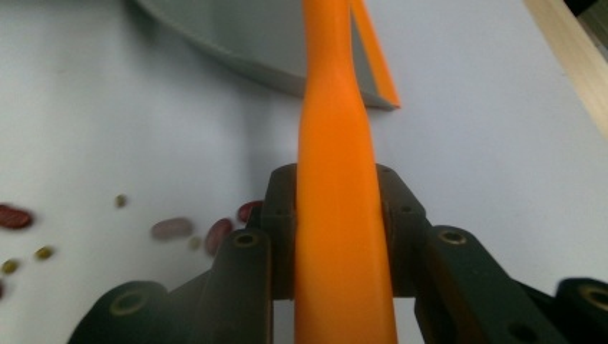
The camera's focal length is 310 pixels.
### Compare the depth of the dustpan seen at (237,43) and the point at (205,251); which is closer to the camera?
point at (205,251)

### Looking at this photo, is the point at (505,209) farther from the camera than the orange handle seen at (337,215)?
Yes.

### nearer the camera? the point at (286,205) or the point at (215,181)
point at (286,205)

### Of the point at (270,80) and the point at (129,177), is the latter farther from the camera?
No.

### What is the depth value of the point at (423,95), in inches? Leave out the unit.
7.7

